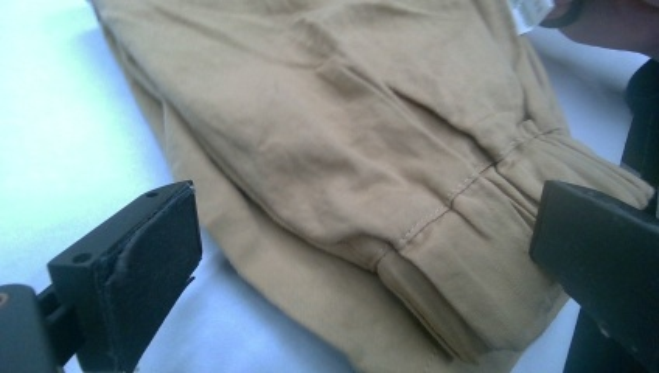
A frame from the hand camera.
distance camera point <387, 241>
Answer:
The depth is 0.097 meters.
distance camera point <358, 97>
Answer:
The depth is 0.123 meters.
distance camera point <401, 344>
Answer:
The depth is 0.098 meters.
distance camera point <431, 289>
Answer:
The depth is 0.096 meters.
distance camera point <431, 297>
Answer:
The depth is 0.095 meters.
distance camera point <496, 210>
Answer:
The depth is 0.101 meters.
